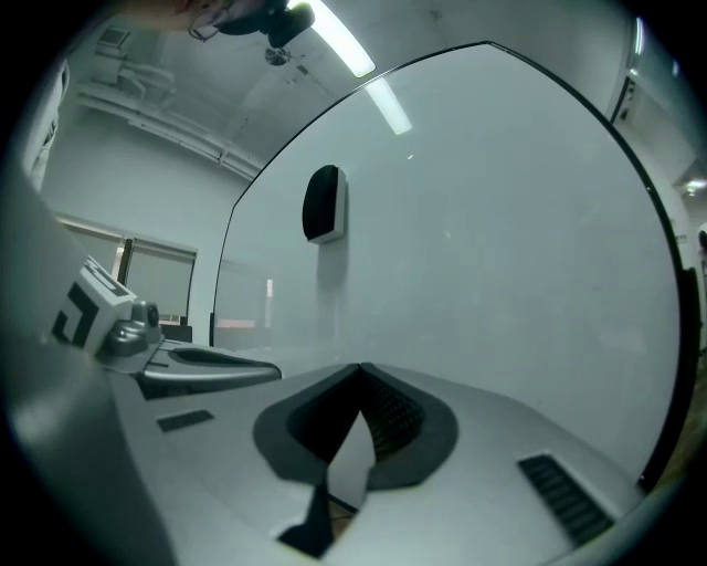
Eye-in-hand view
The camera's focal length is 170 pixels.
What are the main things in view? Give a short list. Whiteboard, black and white object on it, gripper, ceiling lights, windows, pipes
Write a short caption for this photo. Fisheye wrist view of a gripper facing a whiteboard
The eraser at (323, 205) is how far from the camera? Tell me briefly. 7.5 inches or so.
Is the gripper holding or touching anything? No object can be seen held in the gripper's jaws.
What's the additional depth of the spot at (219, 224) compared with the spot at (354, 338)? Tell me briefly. Around 49.4 inches deeper.
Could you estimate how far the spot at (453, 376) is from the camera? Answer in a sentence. I'd estimate 4.6 inches.
